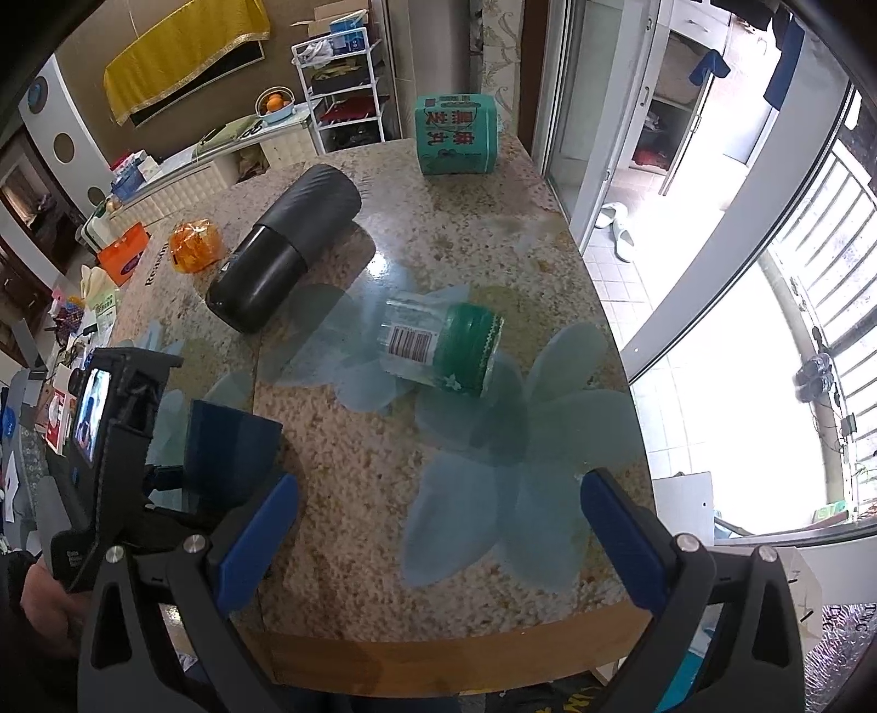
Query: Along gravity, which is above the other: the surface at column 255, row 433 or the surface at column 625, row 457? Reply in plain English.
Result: Of the surface at column 255, row 433 and the surface at column 625, row 457, the surface at column 255, row 433 is higher.
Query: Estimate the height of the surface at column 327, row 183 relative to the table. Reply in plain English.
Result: Relative to the table, the height of the surface at column 327, row 183 is 2.8 inches.
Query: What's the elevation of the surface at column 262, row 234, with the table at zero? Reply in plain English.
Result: Measured up from the table, the surface at column 262, row 234 is at 2.8 inches.
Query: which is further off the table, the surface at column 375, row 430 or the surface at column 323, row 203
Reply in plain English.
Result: The one that's higher is the surface at column 323, row 203.
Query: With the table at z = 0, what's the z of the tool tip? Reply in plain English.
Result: To bring its tips level with the table, the hand must descend 4.5 inches.
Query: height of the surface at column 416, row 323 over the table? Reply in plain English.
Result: Measured up from the table, the surface at column 416, row 323 is at 2.4 inches.
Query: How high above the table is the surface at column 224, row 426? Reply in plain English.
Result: The surface at column 224, row 426 is 2.5 inches above the table.
